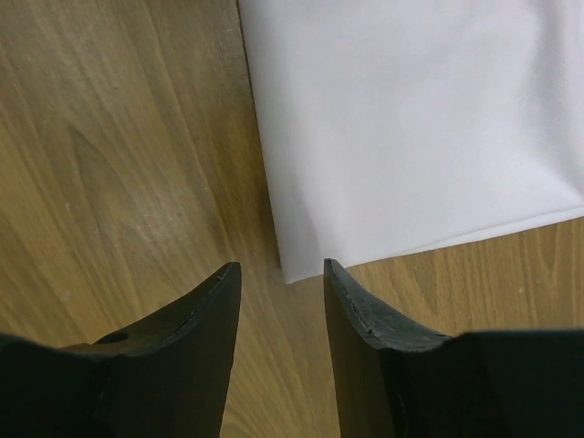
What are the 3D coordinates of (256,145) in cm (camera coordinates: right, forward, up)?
(-1.7, 16.3, 3.4)

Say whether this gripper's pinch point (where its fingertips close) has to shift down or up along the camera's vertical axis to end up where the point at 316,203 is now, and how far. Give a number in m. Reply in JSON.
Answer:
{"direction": "up", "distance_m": 0.028}

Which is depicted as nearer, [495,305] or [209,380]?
[209,380]

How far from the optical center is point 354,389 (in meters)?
0.074

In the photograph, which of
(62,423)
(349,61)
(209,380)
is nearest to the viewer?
(62,423)

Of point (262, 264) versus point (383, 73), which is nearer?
point (383, 73)

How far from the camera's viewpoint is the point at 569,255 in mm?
206

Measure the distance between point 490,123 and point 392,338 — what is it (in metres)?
0.146

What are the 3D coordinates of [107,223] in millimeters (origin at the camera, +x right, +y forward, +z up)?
(-85, 164, -1)

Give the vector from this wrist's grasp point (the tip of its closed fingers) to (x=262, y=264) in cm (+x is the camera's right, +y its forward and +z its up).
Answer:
(-1.1, 3.2, -0.2)

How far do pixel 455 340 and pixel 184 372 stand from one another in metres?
0.056

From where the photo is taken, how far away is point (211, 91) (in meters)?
0.153

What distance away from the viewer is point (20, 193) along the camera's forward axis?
15.5 cm

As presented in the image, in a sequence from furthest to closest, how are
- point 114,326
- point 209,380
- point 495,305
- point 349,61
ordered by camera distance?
1. point 495,305
2. point 114,326
3. point 349,61
4. point 209,380

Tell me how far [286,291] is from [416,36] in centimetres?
13.4

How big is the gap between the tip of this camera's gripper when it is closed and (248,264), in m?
0.035

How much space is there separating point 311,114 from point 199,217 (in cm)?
7.0

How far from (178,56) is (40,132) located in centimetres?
6.6

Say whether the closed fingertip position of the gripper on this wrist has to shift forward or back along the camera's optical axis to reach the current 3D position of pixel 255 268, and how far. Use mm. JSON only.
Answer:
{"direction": "forward", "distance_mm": 32}

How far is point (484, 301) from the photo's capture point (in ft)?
0.681

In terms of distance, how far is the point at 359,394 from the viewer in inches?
2.60

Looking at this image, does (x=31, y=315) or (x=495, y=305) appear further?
(x=495, y=305)

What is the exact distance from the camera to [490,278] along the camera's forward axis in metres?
0.203

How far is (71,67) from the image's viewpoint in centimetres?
14.3

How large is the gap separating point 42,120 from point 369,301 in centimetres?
14.8

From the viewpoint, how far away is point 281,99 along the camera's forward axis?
0.157 meters

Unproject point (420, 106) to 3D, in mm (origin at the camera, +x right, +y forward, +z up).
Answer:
(59, 167, 54)
